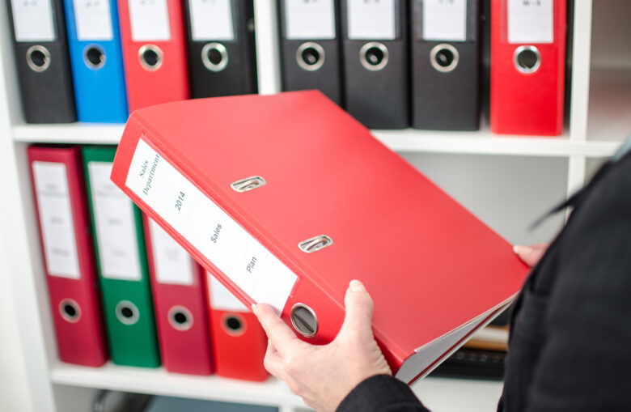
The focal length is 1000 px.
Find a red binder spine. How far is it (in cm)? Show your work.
Pixel: (68, 253)
Endpoints: (52, 148), (86, 365)
Apparent size = sqrt((86 - 52)^2 + (365 - 148)^2) = 220 px
True size: about 29.6 cm
Distance from the camera = focal length * true size / apparent size = 1000 * 29.6 / 220 = 134.5 cm
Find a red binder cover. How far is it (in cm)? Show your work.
Pixel: (315, 220)
Endpoints: (128, 126), (500, 307)
Apparent size = sqrt((500 - 128)^2 + (307 - 126)^2) = 414 px
True size: about 41.8 cm
Distance from the camera = focal length * true size / apparent size = 1000 * 41.8 / 414 = 101.0 cm
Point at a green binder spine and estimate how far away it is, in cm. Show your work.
Pixel: (121, 265)
Endpoints: (99, 147), (141, 366)
Apparent size = sqrt((141 - 99)^2 + (366 - 147)^2) = 223 px
True size: about 29.8 cm
Distance from the camera = focal length * true size / apparent size = 1000 * 29.8 / 223 = 133.6 cm
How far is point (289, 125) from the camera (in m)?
1.11
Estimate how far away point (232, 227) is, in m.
0.98
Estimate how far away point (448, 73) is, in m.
1.19
